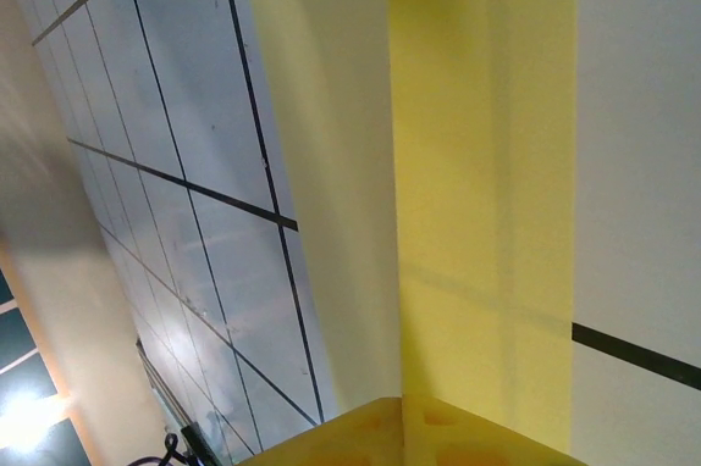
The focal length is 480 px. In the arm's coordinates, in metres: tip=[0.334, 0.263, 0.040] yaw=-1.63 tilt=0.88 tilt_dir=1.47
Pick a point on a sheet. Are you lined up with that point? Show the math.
Sheet: pixel (483, 190)
Where the gripper would land, going straight down: (489, 365)
Offset right in the image ≈ -0.003 m
Offset up in the image ≈ 0.041 m
Image right, in the arm's axes = (cos(yaw), sin(yaw)) = (cos(-1.63), sin(-1.63)) = (-0.059, -0.998)
Image up, in the arm's axes = (-sin(yaw), cos(yaw)) = (0.998, -0.059)
Move = offset right × image right + offset up × image up = -0.003 × (-0.059, -0.998) + 0.041 × (0.998, -0.059) = (0.041, 0.001) m
New position = tip + move = (0.334, 0.263) + (0.041, 0.001) = (0.375, 0.264) m
Distance to move = √(0.041² + 0.001²) = 0.041 m
Lined up (within 0.02 m)? 0.041 ≥ 0.02, so no
